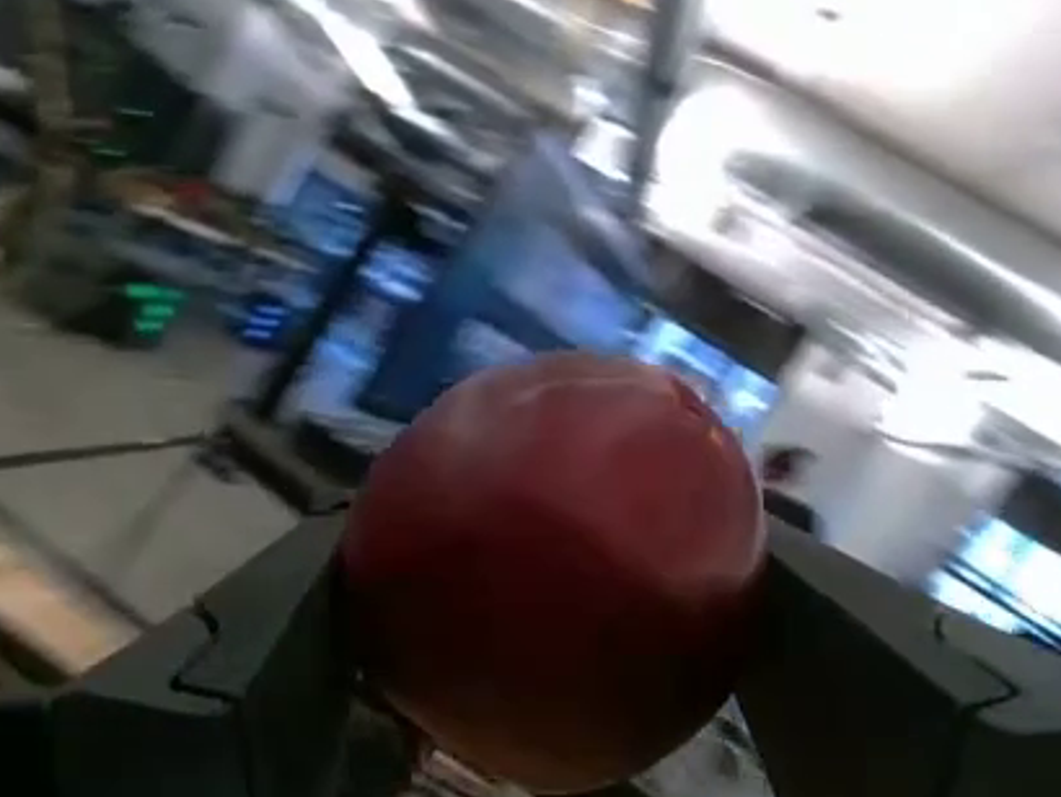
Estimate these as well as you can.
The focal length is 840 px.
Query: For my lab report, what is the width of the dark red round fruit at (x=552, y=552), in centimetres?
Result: approximately 4.5cm
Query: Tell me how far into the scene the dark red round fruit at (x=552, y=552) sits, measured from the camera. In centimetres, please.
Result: approximately 8.0cm
